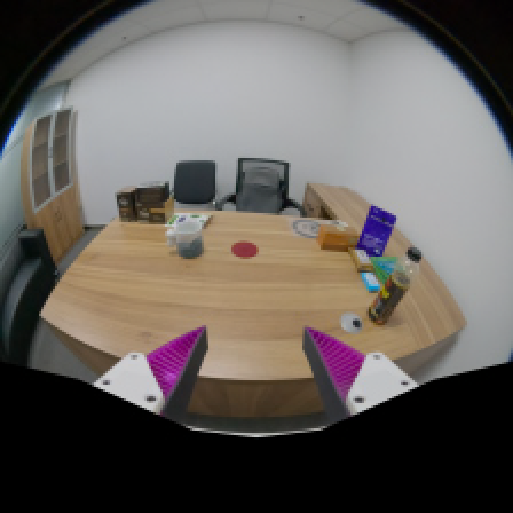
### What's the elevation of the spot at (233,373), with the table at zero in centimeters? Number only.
0.0

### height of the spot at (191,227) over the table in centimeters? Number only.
7.0

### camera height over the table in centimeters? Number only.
38.9

